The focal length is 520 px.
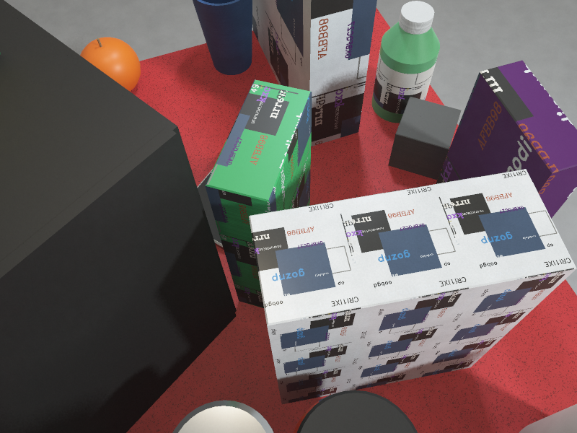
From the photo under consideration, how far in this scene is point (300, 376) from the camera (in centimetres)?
35.2

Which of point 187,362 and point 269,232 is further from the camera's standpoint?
point 187,362

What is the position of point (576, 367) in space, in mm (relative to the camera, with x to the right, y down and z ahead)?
(238, 125, 431)

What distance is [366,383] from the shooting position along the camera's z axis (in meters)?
0.412

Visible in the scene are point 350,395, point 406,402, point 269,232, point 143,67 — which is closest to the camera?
point 269,232

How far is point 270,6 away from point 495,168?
0.281 metres

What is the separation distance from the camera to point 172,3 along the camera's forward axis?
1690 mm

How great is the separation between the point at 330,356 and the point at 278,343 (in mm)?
56

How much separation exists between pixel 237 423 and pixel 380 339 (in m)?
0.096

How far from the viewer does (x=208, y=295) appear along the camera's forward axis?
1.265ft

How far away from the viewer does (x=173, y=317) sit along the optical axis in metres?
0.359

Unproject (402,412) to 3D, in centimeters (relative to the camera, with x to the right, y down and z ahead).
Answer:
(6.7, 11.6, 31.0)

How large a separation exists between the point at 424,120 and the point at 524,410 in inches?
10.52

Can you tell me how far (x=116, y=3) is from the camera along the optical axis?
1.697 metres

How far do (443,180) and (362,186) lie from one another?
8.5 centimetres

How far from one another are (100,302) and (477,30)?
5.247 ft

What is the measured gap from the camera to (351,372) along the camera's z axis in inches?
14.58

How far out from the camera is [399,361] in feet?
1.204

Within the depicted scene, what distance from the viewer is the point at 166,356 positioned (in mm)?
388

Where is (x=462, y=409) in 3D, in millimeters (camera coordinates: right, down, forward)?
(139, 154, 417)

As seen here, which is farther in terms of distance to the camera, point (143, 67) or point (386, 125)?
point (143, 67)

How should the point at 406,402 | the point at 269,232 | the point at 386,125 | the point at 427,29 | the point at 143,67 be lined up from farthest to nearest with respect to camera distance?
1. the point at 143,67
2. the point at 386,125
3. the point at 427,29
4. the point at 406,402
5. the point at 269,232

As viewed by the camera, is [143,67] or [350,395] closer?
[350,395]
